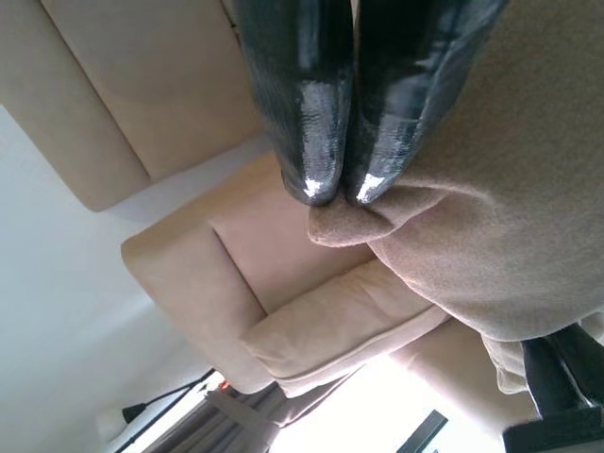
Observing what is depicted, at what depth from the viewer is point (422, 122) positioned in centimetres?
6.0

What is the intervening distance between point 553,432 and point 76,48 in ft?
3.610

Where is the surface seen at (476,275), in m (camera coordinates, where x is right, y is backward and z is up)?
(0.060, -0.130, -0.015)

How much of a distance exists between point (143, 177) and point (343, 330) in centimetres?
67.9

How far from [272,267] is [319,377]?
12.10 inches

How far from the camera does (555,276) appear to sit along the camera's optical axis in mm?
124

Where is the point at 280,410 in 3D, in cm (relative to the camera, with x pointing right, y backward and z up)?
(-7.1, -130.1, -61.5)

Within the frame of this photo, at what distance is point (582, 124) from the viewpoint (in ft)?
0.290

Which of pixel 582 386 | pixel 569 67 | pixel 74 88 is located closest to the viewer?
pixel 569 67

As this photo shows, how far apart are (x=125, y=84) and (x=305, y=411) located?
44.71 inches

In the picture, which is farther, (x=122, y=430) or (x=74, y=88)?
(x=122, y=430)

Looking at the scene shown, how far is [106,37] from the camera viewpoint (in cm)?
89.7

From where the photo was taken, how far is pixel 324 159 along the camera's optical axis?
69 millimetres

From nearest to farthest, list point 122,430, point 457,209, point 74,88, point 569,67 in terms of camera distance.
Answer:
point 569,67
point 457,209
point 74,88
point 122,430

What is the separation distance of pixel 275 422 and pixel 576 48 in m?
1.385

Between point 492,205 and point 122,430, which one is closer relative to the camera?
point 492,205

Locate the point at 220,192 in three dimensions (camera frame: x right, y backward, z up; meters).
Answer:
(-0.192, -0.895, 0.094)

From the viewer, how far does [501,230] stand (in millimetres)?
107

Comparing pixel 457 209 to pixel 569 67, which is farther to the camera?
pixel 457 209

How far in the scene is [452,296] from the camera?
14.4 cm

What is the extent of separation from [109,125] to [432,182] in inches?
41.34

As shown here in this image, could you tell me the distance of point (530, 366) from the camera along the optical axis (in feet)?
0.593

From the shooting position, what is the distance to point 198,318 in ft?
3.001
